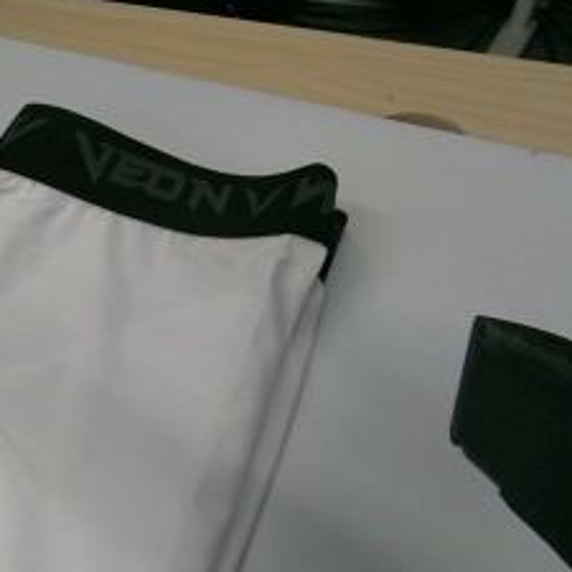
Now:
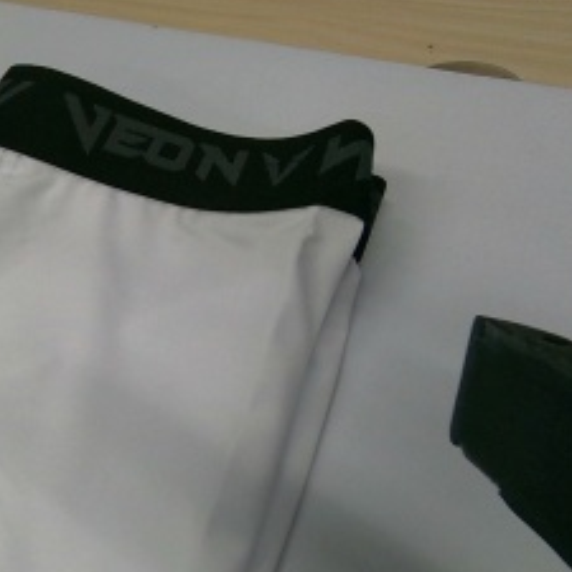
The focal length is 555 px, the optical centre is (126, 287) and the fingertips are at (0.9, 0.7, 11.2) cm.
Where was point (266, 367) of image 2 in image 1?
[243, 369]
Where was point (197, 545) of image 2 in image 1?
[178, 532]
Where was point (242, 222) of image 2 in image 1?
[226, 246]
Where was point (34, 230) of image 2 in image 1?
[46, 247]
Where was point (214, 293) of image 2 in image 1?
[202, 306]
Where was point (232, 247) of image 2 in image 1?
[217, 267]
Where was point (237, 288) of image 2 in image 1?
[221, 302]
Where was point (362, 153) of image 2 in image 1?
[326, 191]
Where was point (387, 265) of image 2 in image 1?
[348, 285]
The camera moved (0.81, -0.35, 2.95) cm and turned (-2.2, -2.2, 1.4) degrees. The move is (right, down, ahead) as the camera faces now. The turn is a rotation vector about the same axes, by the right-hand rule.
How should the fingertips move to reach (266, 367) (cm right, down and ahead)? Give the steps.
In image 1: (243, 369)
Lens distortion: small
With the camera's turn undone = (243, 369) rotated by (2.2, 2.2, -1.4) degrees = (267, 345)
Parallax in y = 345 - 367 = -22 px
Pixels from centre = 345 - 287 = 58 px
Depth = (focal length · move down - pixels from centre · move ahead) / parallax = (555 · (-0.35) - 58 · 2.95) / (-22) = (-194.25 - 171.1) / (-22) = -365.35 / (-22) = 16.6 cm
Right of the camera = (x - centre x) · depth / focal length = (266 - 126) · 16.6 / 555 = 4.2 cm
Down from the camera = (y - centre y) · depth / focal length = (367 - 287) · 16.6 / 555 = 2.4 cm
From the fingertips = (right, down, depth) - fingertips = (4.2, 2.4, 16.6) - (0.9, 0.7, 11.2) = (3.3, 1.7, 5.4) cm
Is that point where the fingertips would close? no
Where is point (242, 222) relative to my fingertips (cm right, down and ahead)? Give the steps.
In image 1: (226, 246)
Lens distortion: small
With the camera's turn undone = (226, 246) rotated by (2.2, 2.2, -1.4) degrees = (247, 221)
Parallax in x = 247 - 242 = 5 px, too small to triangulate
Estimated depth ≈ 17.2 cm
Right of the camera = (x - centre x) · depth / focal length = (242 - 126) · 17.2 / 555 = 3.6 cm
Down from the camera = (y - centre y) · depth / focal length = (222 - 287) · 17.2 / 555 = -2.0 cm
From the fingertips = (right, down, depth) - fingertips = (3.6, -2.0, 17.2) - (0.9, 0.7, 11.2) = (2.7, -2.7, 6.0) cm
Is that point where the fingertips would close? no
